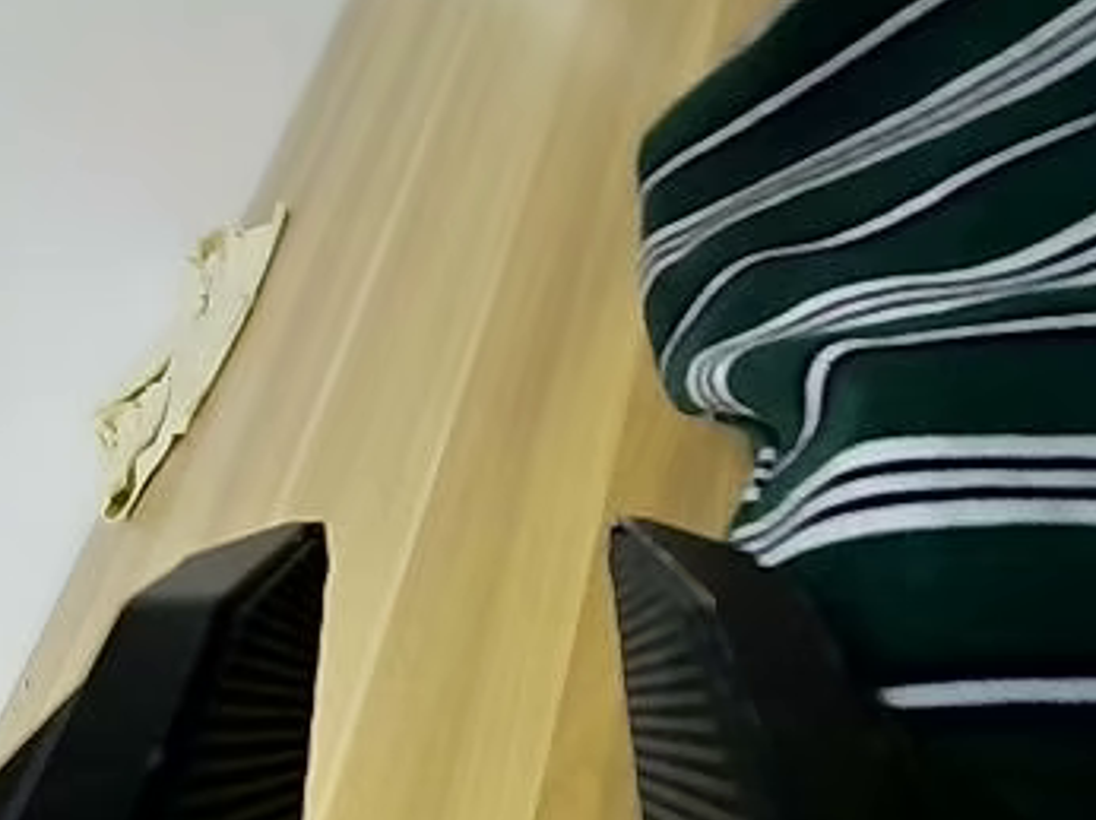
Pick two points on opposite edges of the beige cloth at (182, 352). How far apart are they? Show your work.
True size ~ 21.0 cm
Opposite edges: (105, 482), (258, 226)
Apparent size = sqrt((258 - 105)**2 + (482 - 226)**2) = 298 px
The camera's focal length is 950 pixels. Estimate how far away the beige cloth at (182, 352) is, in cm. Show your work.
Distance from the camera = focal length * true size / apparent size = 950 * 21.0 / 298 = 66.9 cm
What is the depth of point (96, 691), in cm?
6.5
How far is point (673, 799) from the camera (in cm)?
7.9
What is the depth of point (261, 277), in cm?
61.4
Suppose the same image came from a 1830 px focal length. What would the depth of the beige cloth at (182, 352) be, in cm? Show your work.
Distance from the camera = focal length * true size / apparent size = 1830 * 21.0 / 298 = 129.0 cm
